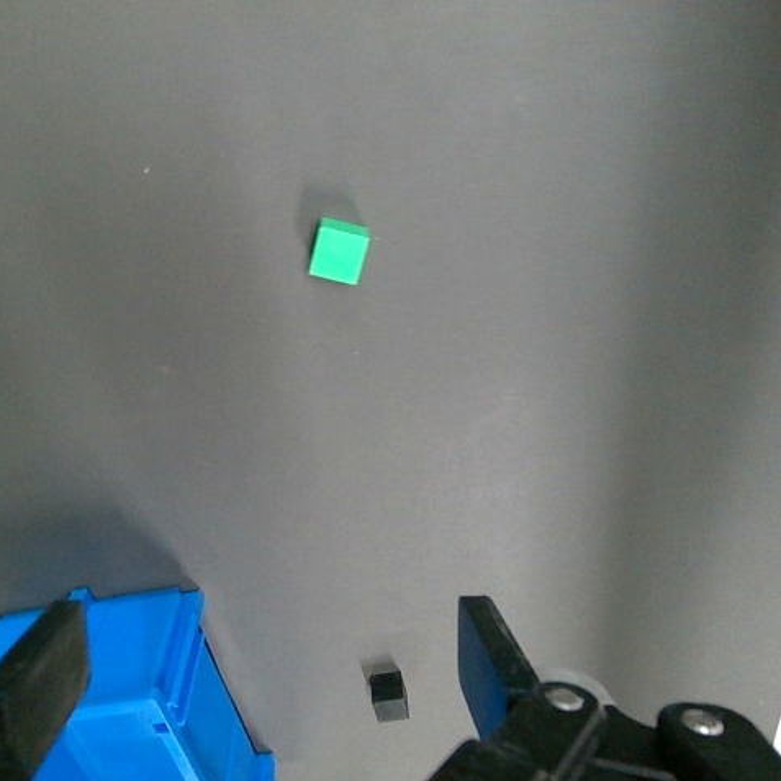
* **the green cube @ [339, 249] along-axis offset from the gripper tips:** 31.8 cm
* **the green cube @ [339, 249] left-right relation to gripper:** right
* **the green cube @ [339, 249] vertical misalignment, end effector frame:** 14.6 cm up
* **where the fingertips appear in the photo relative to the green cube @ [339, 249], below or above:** below
